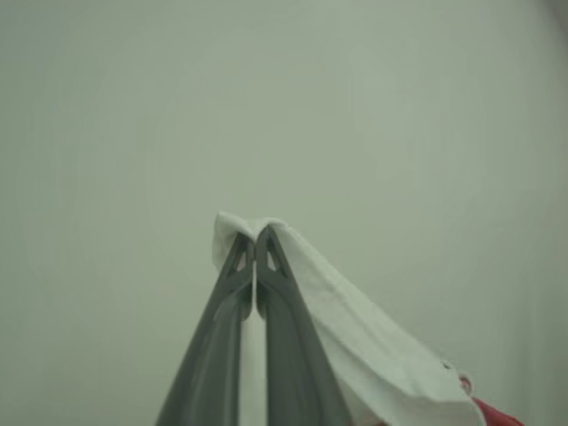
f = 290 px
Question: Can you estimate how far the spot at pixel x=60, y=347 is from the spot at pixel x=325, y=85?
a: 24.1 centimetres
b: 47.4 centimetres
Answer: b

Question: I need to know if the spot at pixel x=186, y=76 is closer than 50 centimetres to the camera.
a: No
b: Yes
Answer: b

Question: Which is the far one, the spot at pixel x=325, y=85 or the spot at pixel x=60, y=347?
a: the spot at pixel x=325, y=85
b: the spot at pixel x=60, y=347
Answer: a

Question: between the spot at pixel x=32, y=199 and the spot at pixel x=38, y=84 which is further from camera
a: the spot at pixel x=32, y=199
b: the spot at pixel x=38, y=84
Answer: b

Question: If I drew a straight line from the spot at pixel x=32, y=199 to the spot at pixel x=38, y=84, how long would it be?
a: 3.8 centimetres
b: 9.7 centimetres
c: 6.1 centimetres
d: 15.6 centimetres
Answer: d

